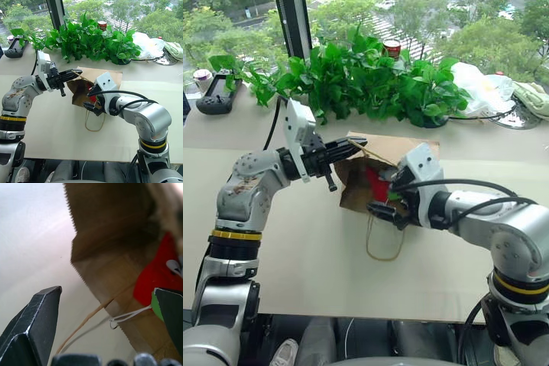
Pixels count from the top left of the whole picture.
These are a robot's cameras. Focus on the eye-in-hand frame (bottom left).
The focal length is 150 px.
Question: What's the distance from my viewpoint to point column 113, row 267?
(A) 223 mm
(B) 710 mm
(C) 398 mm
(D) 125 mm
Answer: A

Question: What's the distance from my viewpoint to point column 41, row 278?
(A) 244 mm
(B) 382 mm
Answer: A

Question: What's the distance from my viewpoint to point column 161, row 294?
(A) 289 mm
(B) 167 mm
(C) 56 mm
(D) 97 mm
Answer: D

